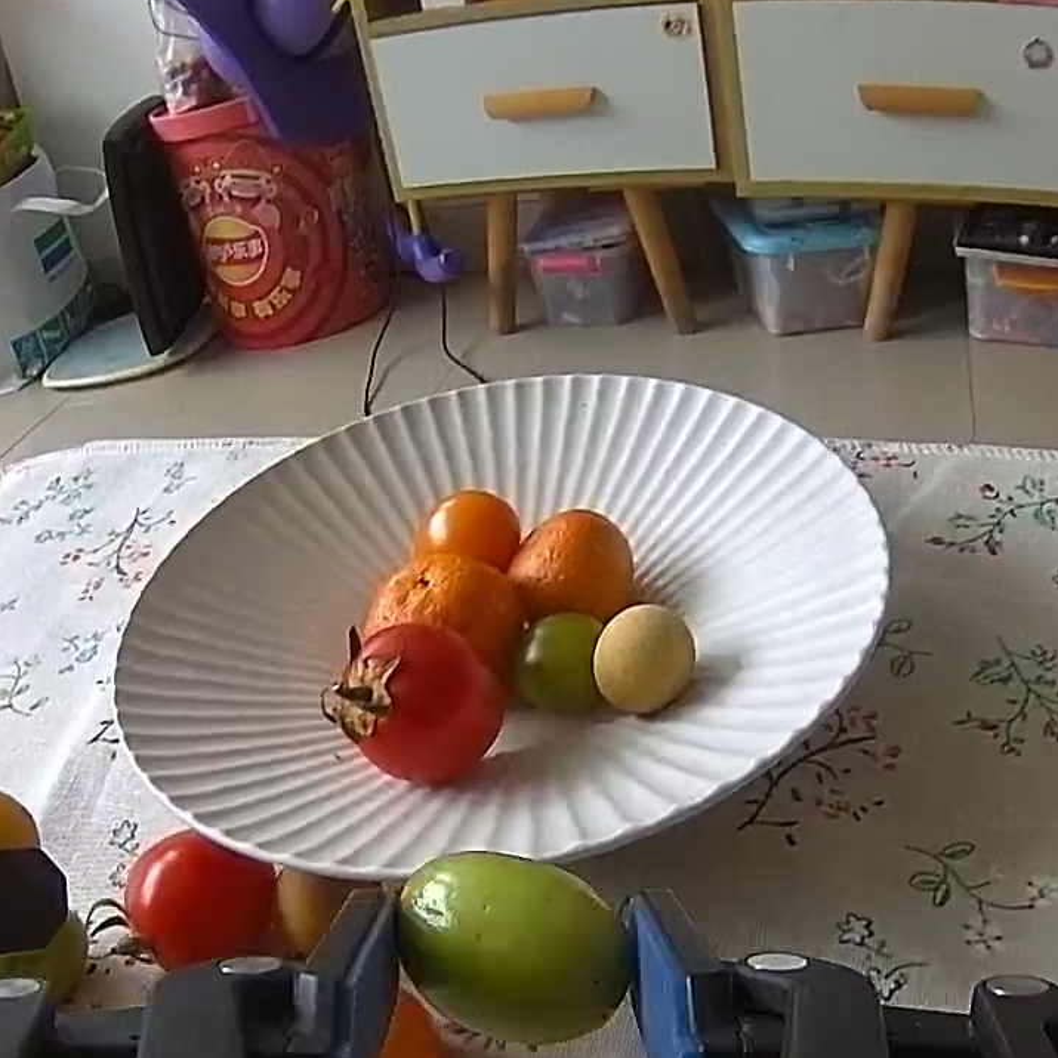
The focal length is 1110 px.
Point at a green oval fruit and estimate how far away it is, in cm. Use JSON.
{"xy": [514, 947], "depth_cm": 13.3}
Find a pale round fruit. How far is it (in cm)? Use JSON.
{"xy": [642, 659], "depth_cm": 26.8}
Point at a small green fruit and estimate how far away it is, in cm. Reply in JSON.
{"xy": [561, 663], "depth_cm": 28.5}
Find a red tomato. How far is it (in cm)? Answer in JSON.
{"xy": [199, 900], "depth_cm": 24.4}
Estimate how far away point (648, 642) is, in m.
0.27
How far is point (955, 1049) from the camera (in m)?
0.09
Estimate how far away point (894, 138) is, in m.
0.97
